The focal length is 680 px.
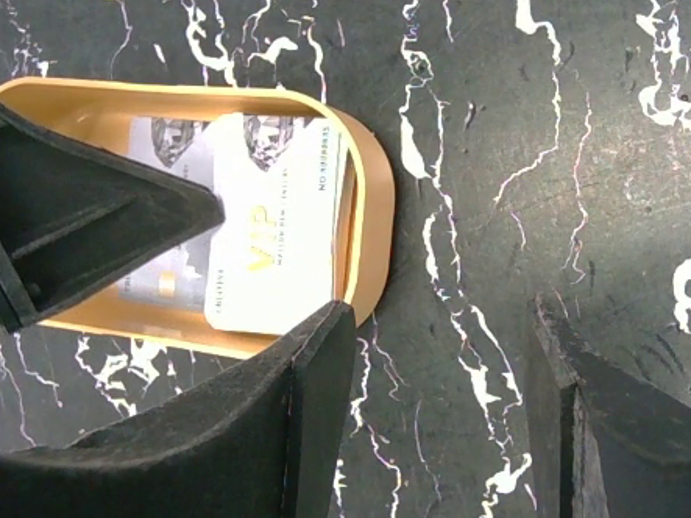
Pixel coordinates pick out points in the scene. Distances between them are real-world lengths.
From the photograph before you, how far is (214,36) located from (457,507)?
23.2cm

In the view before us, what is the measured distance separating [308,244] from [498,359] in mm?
89

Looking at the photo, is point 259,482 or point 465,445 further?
point 465,445

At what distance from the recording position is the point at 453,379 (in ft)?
0.91

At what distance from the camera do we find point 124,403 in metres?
0.35

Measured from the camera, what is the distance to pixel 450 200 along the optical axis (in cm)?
27.4

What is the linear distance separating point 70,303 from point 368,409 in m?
0.12

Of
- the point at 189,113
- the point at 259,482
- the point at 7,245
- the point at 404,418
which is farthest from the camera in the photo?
the point at 189,113

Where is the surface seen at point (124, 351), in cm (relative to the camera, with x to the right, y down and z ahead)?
(-10.2, 4.4, 34.6)

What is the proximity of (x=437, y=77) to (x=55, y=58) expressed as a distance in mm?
196

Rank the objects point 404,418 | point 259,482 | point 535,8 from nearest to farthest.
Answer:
1. point 259,482
2. point 535,8
3. point 404,418

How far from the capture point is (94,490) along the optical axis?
0.05m

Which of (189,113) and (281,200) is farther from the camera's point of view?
(189,113)

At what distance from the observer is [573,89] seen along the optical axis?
252mm

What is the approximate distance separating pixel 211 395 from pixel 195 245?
0.23m

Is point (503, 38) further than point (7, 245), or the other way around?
point (503, 38)

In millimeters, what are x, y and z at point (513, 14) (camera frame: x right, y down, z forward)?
(67, -98, 260)

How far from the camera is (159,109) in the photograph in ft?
1.03

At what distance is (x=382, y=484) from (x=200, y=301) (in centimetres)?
11.2

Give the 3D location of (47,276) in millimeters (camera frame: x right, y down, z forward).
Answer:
(-93, 5, 235)

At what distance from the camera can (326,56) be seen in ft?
0.97

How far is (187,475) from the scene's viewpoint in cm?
6.5

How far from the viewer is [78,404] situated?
357mm
